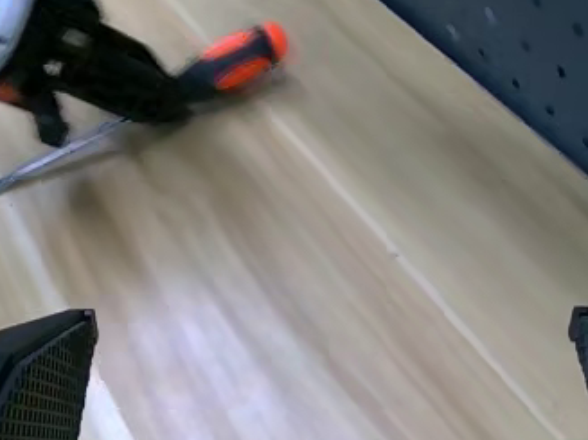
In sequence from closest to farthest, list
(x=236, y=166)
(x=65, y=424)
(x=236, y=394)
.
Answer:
1. (x=65, y=424)
2. (x=236, y=394)
3. (x=236, y=166)

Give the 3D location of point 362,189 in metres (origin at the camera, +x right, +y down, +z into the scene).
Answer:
(0.033, -0.015, 0.352)

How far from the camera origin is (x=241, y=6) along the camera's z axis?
1.456 ft

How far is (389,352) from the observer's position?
30.0 centimetres

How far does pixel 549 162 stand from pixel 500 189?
29 mm

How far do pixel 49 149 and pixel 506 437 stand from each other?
0.272 meters

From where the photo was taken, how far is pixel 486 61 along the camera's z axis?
1.323 ft

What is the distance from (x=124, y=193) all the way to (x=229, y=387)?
0.123 meters

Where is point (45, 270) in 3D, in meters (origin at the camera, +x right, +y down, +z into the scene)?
(-0.120, 0.024, 0.339)

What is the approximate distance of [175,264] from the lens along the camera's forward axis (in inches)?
13.14

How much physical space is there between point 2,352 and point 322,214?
274 mm

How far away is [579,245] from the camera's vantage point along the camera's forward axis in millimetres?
325

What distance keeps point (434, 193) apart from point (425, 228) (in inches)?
0.86

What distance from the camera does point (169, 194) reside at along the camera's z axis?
0.359 metres

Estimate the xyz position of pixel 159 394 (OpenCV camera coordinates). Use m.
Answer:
(-0.057, 0.074, 0.295)

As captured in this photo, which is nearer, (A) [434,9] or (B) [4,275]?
(B) [4,275]

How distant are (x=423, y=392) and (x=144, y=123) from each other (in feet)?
0.657

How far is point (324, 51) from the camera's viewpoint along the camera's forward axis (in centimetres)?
41.3

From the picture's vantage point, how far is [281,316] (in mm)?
313

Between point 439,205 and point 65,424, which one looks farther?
point 439,205

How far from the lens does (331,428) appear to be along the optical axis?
0.925ft

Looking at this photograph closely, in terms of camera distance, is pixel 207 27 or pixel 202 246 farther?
pixel 207 27

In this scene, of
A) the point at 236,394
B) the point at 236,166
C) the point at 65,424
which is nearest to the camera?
the point at 65,424
